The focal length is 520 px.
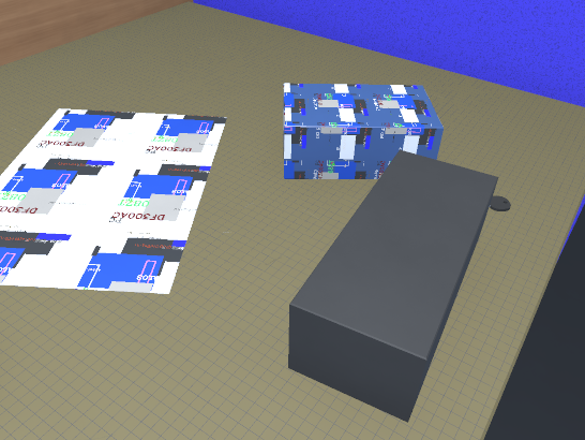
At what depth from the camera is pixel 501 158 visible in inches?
23.21

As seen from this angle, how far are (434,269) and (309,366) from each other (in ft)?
0.352

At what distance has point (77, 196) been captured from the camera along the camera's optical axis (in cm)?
51.8

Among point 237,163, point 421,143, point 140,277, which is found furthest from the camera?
point 237,163

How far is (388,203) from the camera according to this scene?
15.97 inches

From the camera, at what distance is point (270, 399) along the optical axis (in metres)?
0.348

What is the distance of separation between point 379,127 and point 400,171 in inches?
3.41

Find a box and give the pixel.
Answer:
(390, 283)

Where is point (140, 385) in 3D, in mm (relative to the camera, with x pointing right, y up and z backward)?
(-103, -112, -355)

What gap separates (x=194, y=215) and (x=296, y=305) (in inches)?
8.21

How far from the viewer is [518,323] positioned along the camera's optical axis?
1.318 ft

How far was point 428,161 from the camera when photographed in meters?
0.454

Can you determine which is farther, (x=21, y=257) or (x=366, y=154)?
(x=366, y=154)

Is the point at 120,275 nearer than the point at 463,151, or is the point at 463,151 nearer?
the point at 120,275

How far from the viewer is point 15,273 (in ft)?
1.430

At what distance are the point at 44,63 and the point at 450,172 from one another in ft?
2.018

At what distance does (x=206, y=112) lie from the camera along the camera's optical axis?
66.0cm

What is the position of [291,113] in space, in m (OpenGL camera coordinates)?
(0.000, 0.108, -0.530)
